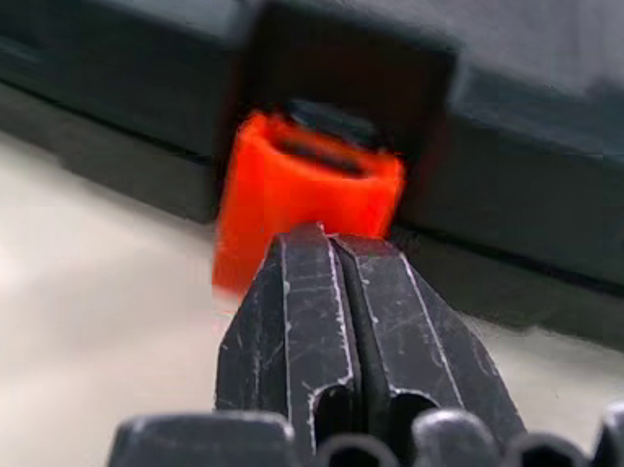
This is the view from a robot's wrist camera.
The estimated depth of the surface at (180, 329) from the camera is 5.1 in.
The surface at (235, 334) is at a depth of 2.8 in.
From the look of it, the surface at (80, 197) is 5.7 in from the camera.
Of the surface at (373, 363) and the surface at (0, 375), the one sitting further away is the surface at (0, 375).
In camera coordinates, the surface at (87, 316) has a depth of 5.1 in.
The range from the camera to the surface at (196, 57) is 4.3 in.
